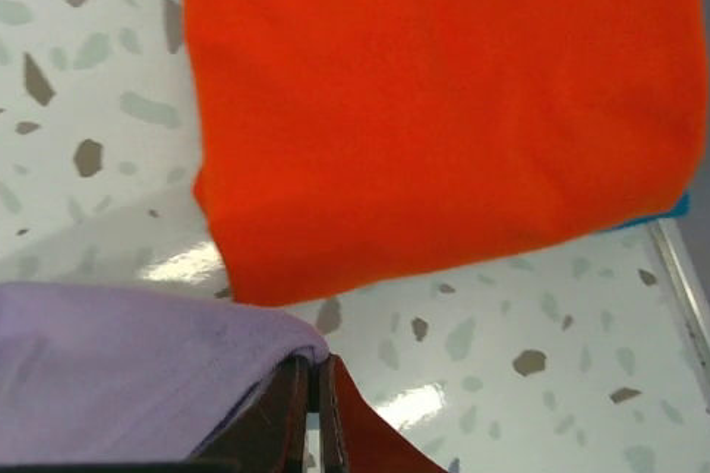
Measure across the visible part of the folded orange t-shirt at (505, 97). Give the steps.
Real span ≈ 20.1 cm
Edges: (201, 123), (708, 80)
Span in the image = sqrt((708 - 201)^2 + (123 - 80)^2) = 509 px
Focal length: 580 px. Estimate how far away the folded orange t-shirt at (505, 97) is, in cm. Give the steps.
Distance = focal length * real span / span in the image = 580 * 20.1 / 509 = 22.9 cm
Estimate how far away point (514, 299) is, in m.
0.313
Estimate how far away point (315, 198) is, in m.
0.227
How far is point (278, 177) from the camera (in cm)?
22.8
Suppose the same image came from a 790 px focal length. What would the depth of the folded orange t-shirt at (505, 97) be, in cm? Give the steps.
Distance = focal length * real span / span in the image = 790 * 20.1 / 509 = 31.2 cm
